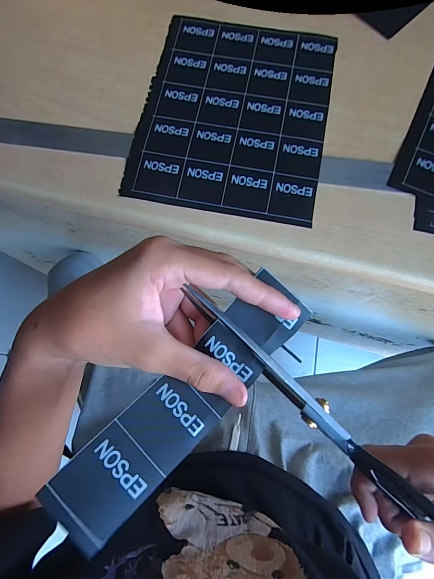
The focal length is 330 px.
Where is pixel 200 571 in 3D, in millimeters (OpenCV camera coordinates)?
(-12, 205, 237)

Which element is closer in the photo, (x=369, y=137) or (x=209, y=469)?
(x=369, y=137)

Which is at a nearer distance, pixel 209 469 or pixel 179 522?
pixel 179 522

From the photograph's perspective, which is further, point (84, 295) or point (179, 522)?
point (179, 522)

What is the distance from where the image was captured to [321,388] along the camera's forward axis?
0.488 m

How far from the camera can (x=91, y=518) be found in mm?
154

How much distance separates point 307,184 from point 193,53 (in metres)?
0.181

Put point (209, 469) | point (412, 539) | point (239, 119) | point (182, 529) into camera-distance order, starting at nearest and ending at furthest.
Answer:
point (412, 539)
point (182, 529)
point (239, 119)
point (209, 469)

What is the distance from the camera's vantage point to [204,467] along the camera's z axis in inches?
13.96

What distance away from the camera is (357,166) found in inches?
11.52

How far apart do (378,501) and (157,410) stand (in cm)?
17.0

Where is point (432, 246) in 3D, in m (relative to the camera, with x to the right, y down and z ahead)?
(0.180, -0.036, 0.274)

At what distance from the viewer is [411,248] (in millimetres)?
274

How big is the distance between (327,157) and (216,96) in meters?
0.122

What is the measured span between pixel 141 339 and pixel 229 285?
54 millimetres

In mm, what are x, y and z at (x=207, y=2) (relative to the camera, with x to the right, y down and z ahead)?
(-10, -301, 343)

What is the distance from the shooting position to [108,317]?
0.170 m

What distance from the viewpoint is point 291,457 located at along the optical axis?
1.327 ft

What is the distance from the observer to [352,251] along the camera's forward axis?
27.4 centimetres

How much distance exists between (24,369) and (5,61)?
323 millimetres

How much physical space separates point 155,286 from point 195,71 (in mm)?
261

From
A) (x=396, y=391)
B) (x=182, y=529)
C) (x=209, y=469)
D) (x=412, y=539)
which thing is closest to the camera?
(x=412, y=539)

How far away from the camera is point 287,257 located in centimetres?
28.2
